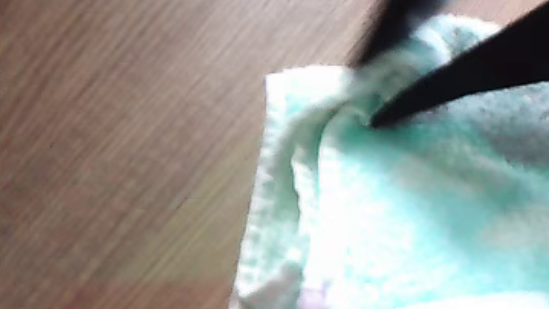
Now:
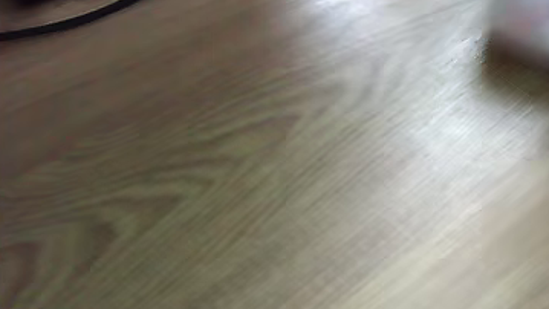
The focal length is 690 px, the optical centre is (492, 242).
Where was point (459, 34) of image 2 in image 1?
out of view
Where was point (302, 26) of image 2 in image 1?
out of view
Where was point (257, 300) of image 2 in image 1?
[35, 244]
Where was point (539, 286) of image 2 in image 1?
hidden
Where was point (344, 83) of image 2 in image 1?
out of view
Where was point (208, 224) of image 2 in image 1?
out of view
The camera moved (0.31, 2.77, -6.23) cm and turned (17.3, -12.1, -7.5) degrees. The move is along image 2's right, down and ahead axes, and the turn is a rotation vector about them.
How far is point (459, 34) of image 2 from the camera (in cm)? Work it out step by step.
In image 1: out of view, so can't triangulate
Depth ≈ 41.2 cm
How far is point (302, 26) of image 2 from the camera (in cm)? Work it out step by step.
In image 1: out of view, so can't triangulate
Depth ≈ 40.2 cm
